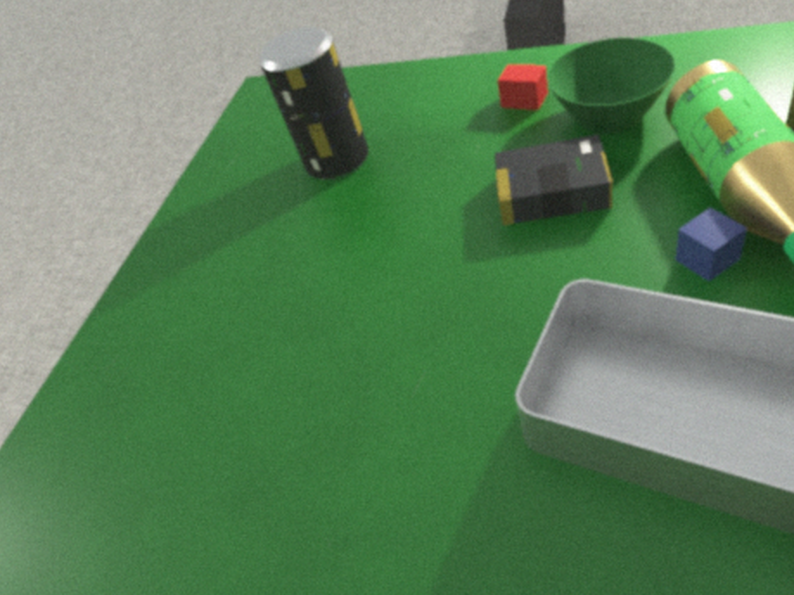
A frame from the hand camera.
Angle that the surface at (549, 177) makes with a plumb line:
90 deg
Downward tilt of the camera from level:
45 deg
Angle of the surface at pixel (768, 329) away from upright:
0 deg
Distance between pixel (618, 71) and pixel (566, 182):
169 millimetres
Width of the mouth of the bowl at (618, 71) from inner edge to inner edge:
104 millimetres
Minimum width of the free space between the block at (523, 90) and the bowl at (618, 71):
19 millimetres
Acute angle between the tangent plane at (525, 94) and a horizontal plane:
90 deg
